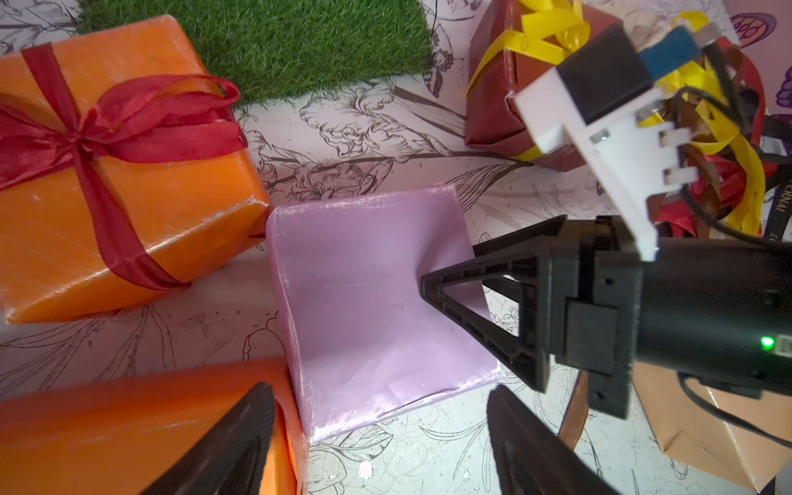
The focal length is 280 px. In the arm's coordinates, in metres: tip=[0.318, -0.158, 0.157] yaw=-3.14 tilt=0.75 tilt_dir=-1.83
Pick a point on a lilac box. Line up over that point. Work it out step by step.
Lilac box: at (380, 356)
Where the gripper would land: (354, 365)
Offset right in the image ≈ 0.016 m
Offset up in the image ≈ 0.004 m
Image right, in the arm's axes = (cos(yaw), sin(yaw)) = (cos(-3.14), sin(-3.14)) = (-1.000, -0.002)
Image up, in the arm's axes = (-sin(yaw), cos(yaw)) = (0.002, -1.000)
Move = offset right * image right + offset up * image up = 0.016 * (-1.000, -0.002) + 0.004 * (0.002, -1.000) = (-0.016, -0.004) m
Goal = tip + move = (0.318, -0.158) + (-0.016, -0.004) = (0.302, -0.162) m
Distance to move = sqrt((-0.016)^2 + (-0.004)^2) = 0.016 m
Already lined up (within 0.02 m)? 0.016 < 0.02, so yes
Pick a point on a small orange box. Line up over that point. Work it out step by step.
Small orange box: at (196, 207)
Where the gripper would land: (354, 365)
Offset right in the image ≈ -0.092 m
Offset up in the image ≈ 0.083 m
Image right, in the arm's axes = (cos(yaw), sin(yaw)) = (cos(-3.14), sin(-3.14)) = (-1.000, -0.002)
Image up, in the arm's axes = (-sin(yaw), cos(yaw)) = (0.002, -1.000)
Move = offset right * image right + offset up * image up = -0.092 * (-1.000, -0.002) + 0.083 * (0.002, -1.000) = (0.092, -0.083) m
Goal = tip + move = (0.318, -0.158) + (0.092, -0.083) = (0.410, -0.241) m
Distance to move = sqrt(0.092^2 + (-0.083)^2) = 0.124 m
Already lined up (within 0.02 m)? 0.124 >= 0.02, so no
